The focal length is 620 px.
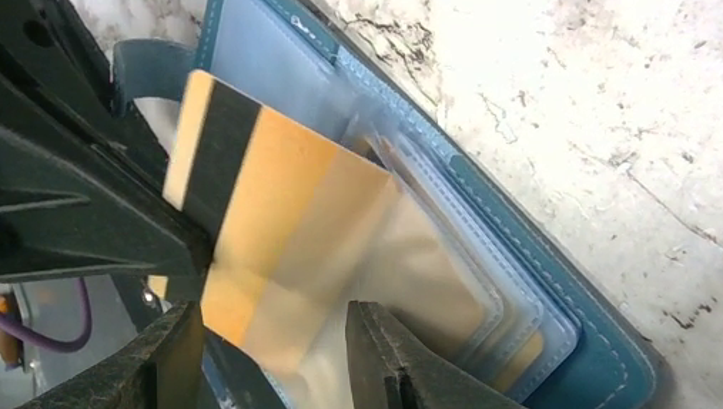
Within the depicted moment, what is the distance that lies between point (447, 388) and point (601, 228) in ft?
0.140

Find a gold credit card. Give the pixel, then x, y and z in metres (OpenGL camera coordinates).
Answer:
(283, 233), at (-0.020, -0.007, -0.153)

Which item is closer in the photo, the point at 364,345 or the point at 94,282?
the point at 364,345

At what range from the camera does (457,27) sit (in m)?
0.130

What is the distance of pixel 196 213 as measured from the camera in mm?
160

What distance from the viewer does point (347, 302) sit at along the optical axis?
157mm

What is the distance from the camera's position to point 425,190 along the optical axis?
138 millimetres

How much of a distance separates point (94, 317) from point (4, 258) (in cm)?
25.9

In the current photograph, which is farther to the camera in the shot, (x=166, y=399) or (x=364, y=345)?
(x=364, y=345)

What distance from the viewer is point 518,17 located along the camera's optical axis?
119mm

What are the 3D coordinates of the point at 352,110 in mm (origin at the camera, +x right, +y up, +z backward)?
(-2, 23, -151)

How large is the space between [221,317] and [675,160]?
12.2 centimetres

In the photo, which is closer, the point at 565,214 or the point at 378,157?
the point at 565,214

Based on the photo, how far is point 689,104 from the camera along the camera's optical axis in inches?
3.84

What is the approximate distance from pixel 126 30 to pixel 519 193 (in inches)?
8.96

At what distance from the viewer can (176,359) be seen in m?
0.113

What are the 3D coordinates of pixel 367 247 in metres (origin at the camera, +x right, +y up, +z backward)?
(0.001, -0.010, -0.148)

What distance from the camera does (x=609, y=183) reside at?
10.9cm
